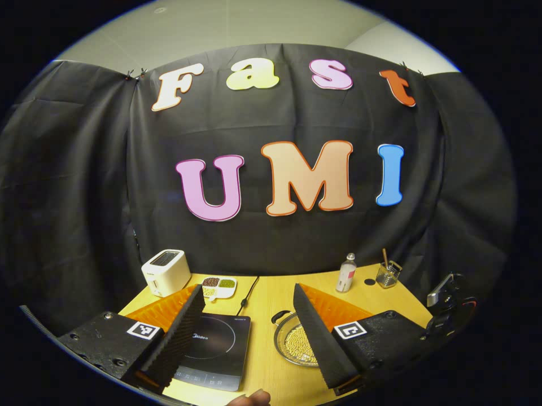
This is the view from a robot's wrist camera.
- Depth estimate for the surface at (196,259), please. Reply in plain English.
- The distance from the camera to the surface at (196,259) is 71.4 centimeters.
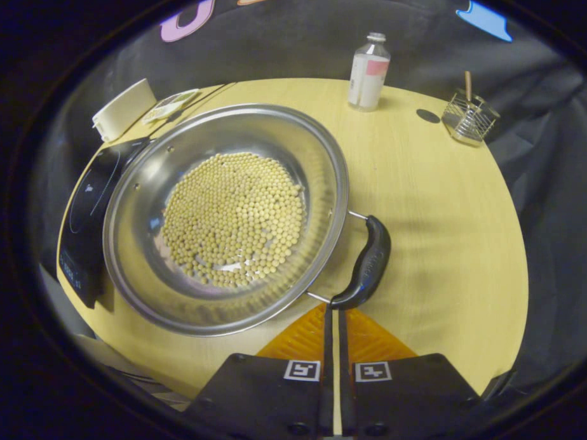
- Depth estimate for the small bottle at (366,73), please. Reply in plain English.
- The distance from the camera to the small bottle at (366,73) is 23.9 centimeters.
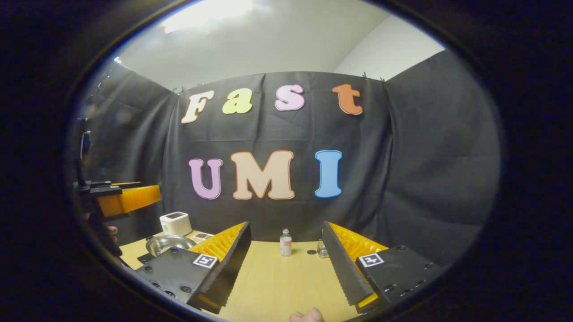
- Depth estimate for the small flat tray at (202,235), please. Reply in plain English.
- The distance from the camera to the small flat tray at (202,235) is 69.5 centimeters.
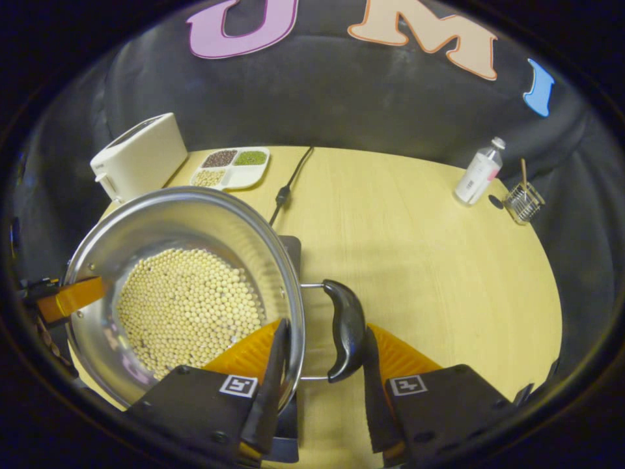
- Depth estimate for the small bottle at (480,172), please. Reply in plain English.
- The distance from the camera to the small bottle at (480,172) is 30.4 centimeters.
